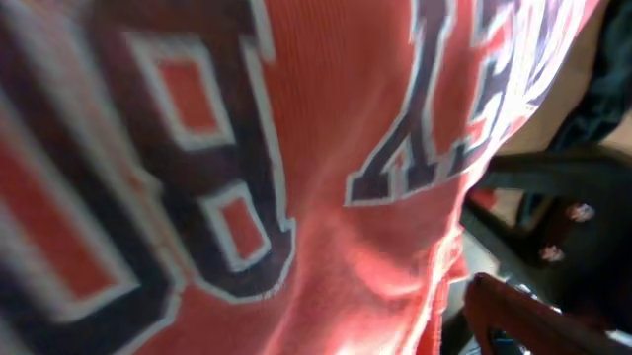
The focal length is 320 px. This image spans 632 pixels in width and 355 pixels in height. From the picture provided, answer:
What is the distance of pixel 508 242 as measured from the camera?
0.144 metres

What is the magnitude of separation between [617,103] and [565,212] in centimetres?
40.7

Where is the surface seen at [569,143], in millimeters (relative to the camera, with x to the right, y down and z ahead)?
(313, -43, 396)

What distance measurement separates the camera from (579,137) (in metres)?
0.401

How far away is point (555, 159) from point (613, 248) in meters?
0.040

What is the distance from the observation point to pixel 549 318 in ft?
0.217

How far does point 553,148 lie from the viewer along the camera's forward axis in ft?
1.269

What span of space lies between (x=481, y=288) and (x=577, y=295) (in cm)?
8.0

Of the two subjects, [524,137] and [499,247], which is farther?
[524,137]

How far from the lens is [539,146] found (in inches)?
14.23

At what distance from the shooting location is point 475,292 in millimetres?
89

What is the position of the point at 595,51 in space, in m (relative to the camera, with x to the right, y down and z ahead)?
(0.315, -0.144, 0.360)

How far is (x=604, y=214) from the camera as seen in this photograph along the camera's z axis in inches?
4.79

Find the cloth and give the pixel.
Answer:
(326, 148)

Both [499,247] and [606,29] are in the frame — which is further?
[606,29]

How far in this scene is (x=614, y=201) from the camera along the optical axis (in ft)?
0.390

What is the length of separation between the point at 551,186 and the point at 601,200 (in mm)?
16

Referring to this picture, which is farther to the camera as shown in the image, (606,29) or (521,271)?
(606,29)
